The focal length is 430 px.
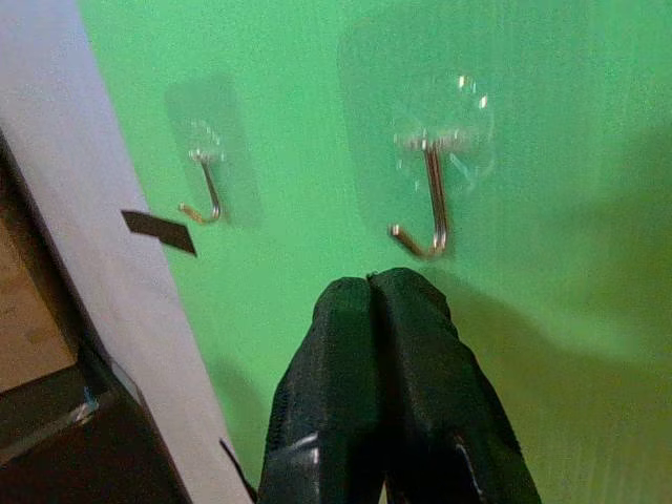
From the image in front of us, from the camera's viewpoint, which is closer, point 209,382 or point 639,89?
point 639,89

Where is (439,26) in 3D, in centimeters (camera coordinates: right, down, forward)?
(2.0, -4.2, 8.1)

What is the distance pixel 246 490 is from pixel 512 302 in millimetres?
329

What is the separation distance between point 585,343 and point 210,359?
232mm

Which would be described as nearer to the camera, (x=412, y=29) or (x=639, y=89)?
(x=639, y=89)

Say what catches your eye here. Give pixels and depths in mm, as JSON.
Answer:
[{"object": "bare hook", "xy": [438, 210], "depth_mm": 95}]

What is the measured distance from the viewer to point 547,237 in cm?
8.1

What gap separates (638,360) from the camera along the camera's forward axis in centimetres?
7.8

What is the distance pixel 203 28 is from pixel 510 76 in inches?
4.09

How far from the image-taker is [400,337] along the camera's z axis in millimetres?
74

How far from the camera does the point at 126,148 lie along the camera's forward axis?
9.11 inches

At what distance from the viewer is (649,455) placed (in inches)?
3.32

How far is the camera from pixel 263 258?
0.539ft

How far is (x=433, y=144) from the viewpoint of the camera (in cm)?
9.2

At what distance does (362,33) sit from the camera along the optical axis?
9.4 centimetres

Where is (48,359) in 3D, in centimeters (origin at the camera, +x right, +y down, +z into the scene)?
(-41.5, 16.3, 60.8)

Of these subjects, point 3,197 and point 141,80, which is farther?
point 3,197

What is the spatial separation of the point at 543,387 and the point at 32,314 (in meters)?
0.68
